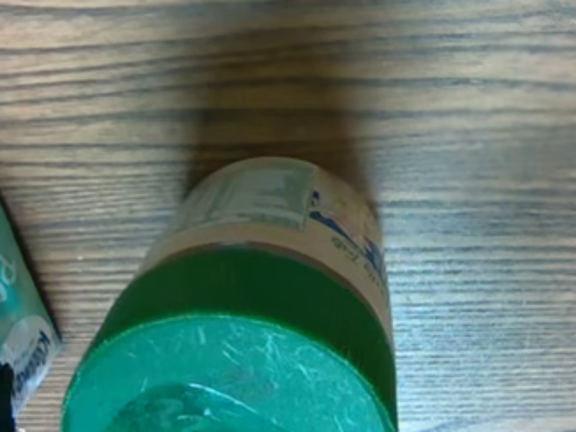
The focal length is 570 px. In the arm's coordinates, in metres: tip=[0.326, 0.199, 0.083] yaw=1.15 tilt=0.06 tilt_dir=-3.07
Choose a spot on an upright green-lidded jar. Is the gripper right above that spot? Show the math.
Upright green-lidded jar: pixel (240, 392)
Spot straight below the gripper: (313, 376)
Gap right in the image ≈ -0.014 m
Gap up in the image ≈ -0.004 m
Image right, in the arm's axes = (cos(yaw), sin(yaw)) = (cos(1.15), sin(1.15)) = (0.408, 0.913)
Image up, in the arm's axes = (-sin(yaw), cos(yaw)) = (-0.913, 0.408)
Move = gap right × image right + gap up × image up = -0.014 × (0.408, 0.913) + (-0.004) × (-0.913, 0.408) = (-0.002, -0.014) m
Target = tip + move = (0.326, 0.199) + (-0.002, -0.014) = (0.324, 0.185) m
Length of the move = √((-0.002)² + (-0.014)²) = 0.014 m
Lined up (within 0.02 m)? 0.014 < 0.02, so yes
